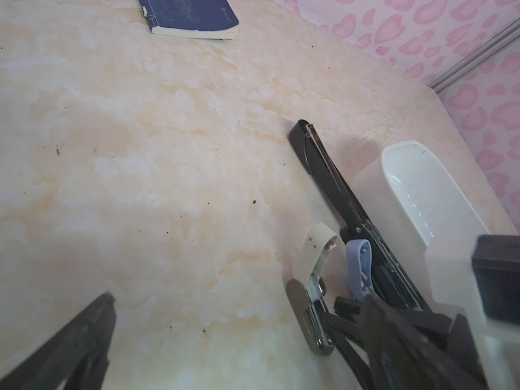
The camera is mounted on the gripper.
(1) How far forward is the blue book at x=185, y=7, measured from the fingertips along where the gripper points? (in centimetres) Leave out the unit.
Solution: 34.9
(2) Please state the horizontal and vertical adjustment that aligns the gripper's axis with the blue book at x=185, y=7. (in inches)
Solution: left: 2.5, up: 4.5
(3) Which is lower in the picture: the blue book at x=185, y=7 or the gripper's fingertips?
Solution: the gripper's fingertips
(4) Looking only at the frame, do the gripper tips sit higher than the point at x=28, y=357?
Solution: yes
